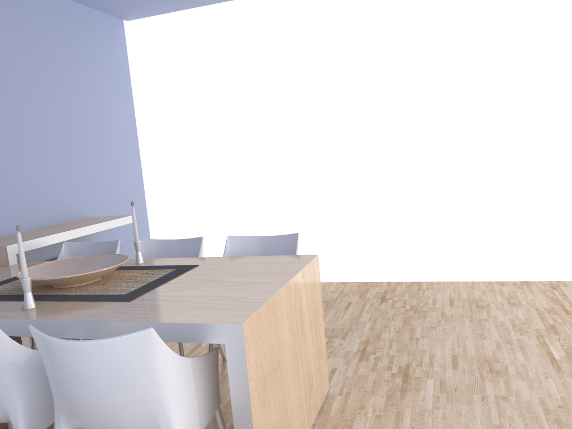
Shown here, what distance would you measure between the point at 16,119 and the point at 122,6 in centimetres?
158

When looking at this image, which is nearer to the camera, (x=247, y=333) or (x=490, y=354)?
(x=247, y=333)

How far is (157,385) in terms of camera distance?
142cm

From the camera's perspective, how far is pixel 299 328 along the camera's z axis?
6.99ft

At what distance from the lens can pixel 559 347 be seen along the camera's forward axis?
2.84m

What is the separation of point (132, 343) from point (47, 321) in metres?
0.61

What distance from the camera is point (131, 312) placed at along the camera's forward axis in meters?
1.79

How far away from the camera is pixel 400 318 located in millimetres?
3534

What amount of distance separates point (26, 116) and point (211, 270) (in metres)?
2.32

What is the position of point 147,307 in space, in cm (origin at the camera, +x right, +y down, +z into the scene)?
(-52, 35, 184)

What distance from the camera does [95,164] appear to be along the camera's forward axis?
4.43 metres

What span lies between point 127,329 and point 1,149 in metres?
2.47

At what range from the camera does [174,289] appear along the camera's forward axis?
6.78 ft

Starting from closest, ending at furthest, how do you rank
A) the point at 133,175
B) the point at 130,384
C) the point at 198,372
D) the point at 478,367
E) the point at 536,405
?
the point at 130,384, the point at 198,372, the point at 536,405, the point at 478,367, the point at 133,175

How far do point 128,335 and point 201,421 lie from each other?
438 millimetres

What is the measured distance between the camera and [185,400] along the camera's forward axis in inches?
59.5

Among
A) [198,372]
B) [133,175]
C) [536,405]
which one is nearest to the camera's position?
[198,372]

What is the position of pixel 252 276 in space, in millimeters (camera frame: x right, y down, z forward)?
(-145, 272, 2166)

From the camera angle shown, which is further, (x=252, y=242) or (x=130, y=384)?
(x=252, y=242)

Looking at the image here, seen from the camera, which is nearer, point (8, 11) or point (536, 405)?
point (536, 405)

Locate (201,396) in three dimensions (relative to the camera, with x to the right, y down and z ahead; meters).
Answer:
(-0.27, 0.59, 1.60)

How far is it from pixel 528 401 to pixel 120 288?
6.33 feet

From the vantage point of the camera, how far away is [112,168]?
183 inches
